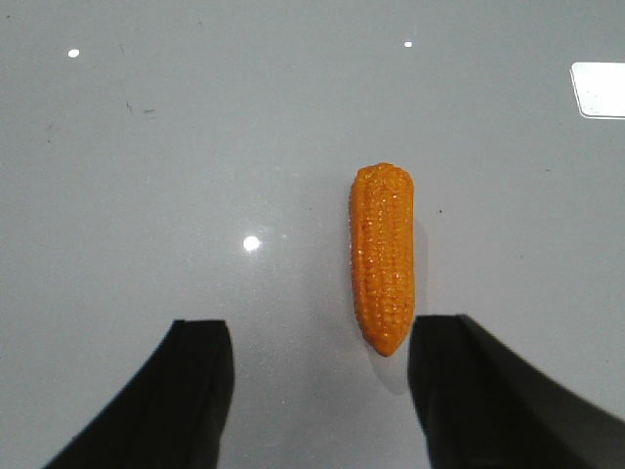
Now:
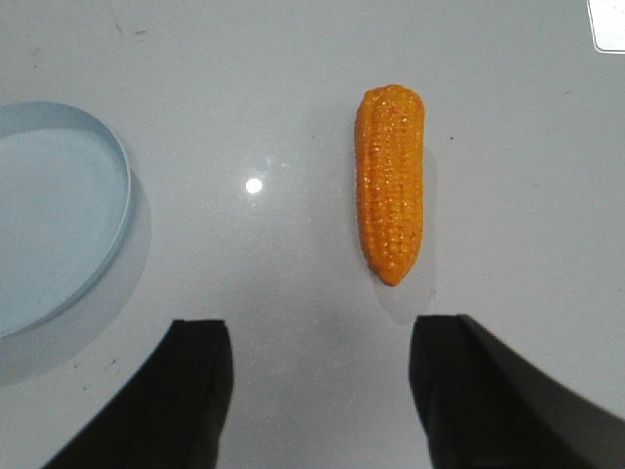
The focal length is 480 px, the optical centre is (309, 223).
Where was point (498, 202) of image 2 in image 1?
[486, 273]
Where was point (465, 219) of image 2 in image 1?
[455, 289]
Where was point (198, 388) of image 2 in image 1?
on the gripper
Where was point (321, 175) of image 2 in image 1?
[317, 245]
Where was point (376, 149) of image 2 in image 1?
[369, 224]
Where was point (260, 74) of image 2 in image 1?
[260, 150]
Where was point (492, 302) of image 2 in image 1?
hidden
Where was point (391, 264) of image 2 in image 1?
[385, 334]
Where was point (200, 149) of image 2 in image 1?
[202, 221]
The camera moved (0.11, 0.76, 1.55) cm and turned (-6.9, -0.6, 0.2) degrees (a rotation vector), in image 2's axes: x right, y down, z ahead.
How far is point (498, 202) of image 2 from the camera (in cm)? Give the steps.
In image 1: (486, 273)
Lens distortion: small
Without the rotation = (486, 273) rotated by (6.9, 0.6, -0.2) degrees = (491, 214)
Disparity in y = 214 - 202 = 12 px
Pixels from centre = 214 - 223 = -9 px
Depth = (focal length * move down - pixels from centre * move ahead) / disparity = (480 * 0.76 - (-9) * 1.55) / 12 = (364.8 - (-13.95)) / 12 = 378.75 / 12 = 31.6 cm
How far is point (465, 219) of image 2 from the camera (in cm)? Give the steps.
In image 1: (455, 289)
Lens distortion: small
Without the rotation = (455, 289) rotated by (6.9, 0.6, -0.2) degrees = (459, 230)
Disparity in y = 230 - 219 = 11 px
Pixels from centre = 230 - 223 = 7 px
Depth = (focal length * move down - pixels from centre * move ahead) / disparity = (480 * 0.76 - 7 * 1.55) / 11 = (364.8 - 10.85) / 11 = 353.95 / 11 = 32.2 cm
